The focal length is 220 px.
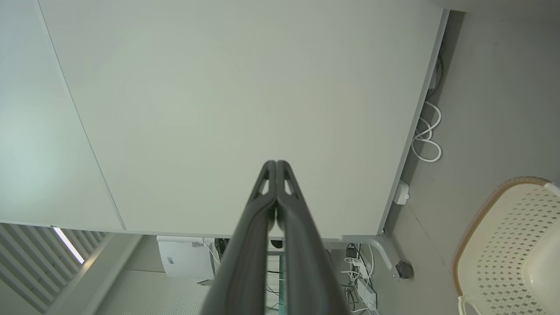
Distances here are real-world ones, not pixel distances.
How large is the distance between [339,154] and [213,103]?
470mm

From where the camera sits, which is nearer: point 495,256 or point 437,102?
point 495,256

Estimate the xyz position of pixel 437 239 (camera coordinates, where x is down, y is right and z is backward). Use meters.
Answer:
(0.281, 0.526, -0.687)

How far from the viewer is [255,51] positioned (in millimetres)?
620

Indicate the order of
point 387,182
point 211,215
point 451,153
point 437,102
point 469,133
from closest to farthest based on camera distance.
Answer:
point 469,133, point 451,153, point 437,102, point 387,182, point 211,215

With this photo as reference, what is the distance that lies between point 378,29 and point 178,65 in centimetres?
58.8

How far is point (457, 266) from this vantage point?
413 millimetres

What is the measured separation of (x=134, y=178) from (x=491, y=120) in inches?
45.86

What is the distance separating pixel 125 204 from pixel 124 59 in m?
0.604

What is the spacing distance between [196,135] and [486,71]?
33.87 inches

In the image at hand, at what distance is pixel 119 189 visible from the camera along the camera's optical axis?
2.855ft

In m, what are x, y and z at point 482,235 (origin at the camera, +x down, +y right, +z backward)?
(0.150, 0.383, -0.381)

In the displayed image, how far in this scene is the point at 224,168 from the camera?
812 millimetres

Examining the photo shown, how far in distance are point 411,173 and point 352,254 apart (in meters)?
0.767

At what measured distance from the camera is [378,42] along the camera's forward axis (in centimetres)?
60.0

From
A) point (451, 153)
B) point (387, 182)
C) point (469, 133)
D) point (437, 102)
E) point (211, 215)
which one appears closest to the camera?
point (469, 133)

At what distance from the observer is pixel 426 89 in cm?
65.7

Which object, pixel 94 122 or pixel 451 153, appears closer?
pixel 451 153

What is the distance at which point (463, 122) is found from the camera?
0.589 metres

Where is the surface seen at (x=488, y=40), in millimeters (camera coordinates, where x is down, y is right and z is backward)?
(-288, 529, -505)

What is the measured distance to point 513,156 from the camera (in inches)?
17.56

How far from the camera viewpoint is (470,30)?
554 millimetres

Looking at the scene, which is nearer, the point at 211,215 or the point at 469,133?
the point at 469,133
